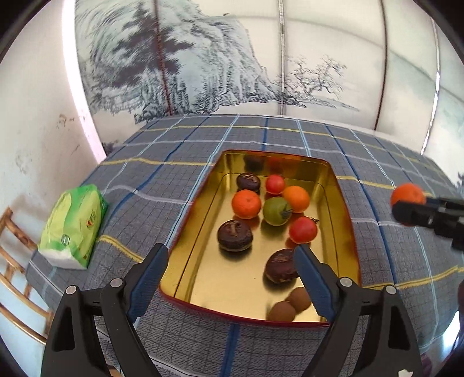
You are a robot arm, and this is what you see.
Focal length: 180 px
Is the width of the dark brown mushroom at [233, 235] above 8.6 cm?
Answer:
No.
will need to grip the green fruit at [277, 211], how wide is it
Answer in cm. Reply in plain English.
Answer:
In reality, the green fruit at [277, 211] is 3.6 cm wide.
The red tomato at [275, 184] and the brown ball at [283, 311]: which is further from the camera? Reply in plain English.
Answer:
Of the two, the red tomato at [275, 184] and the brown ball at [283, 311], the farther is the red tomato.
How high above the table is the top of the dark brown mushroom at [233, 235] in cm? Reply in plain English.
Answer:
Measured up from the table, the highest point of the dark brown mushroom at [233, 235] is at 3.0 cm.
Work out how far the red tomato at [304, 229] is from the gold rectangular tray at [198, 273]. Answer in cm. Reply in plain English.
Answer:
A straight line from the red tomato at [304, 229] to the gold rectangular tray at [198, 273] would be 12.9 cm long.
